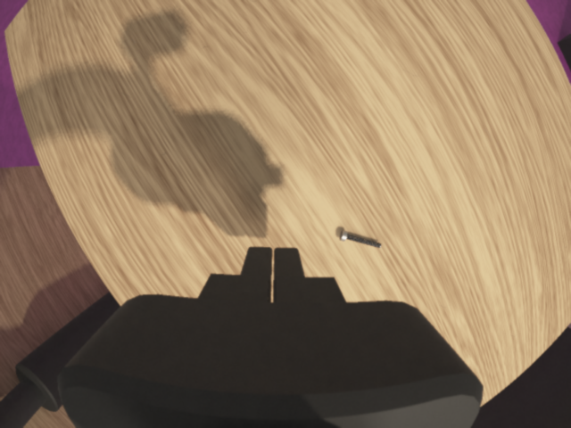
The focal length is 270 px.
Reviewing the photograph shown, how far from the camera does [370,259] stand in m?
0.190

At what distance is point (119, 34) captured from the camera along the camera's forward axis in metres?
0.162

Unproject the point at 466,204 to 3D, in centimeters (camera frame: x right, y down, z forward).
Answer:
(14.3, -0.7, 18.3)

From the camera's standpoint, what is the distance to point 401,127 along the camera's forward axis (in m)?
0.175

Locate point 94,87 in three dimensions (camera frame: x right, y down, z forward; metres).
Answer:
(-0.158, -0.104, 0.169)

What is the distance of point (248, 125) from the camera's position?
0.576 feet

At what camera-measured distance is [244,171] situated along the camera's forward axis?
0.593ft

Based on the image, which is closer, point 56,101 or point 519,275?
point 56,101

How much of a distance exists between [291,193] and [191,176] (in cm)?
7.1

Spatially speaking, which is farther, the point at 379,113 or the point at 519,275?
the point at 519,275

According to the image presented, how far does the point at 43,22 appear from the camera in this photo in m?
0.153

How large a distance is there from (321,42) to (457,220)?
16.9 centimetres

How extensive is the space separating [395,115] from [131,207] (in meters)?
0.206

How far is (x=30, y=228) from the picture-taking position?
389 millimetres

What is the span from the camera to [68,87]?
168 mm

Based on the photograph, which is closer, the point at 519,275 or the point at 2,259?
the point at 519,275

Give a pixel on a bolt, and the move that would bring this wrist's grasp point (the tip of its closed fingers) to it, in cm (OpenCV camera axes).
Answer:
(356,239), offset (5.6, -1.2, 3.5)

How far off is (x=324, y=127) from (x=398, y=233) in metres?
0.092
